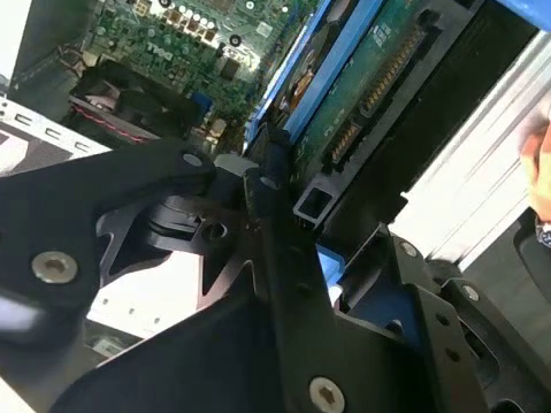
(1) Need to know how much deeper point column 347, row 246 is than point column 39, row 265.
1. 6.5cm
2. 25.1cm
3. 12.7cm
4. 3.3cm
Solution: 1
(2) Let me know whether point column 436, row 249 is farther from the camera than 150cm.
1. No
2. Yes
Solution: 1
(3) distance from camera to point column 351, row 159?
1. 40.5cm
2. 22.0cm
3. 12.0cm
Solution: 3
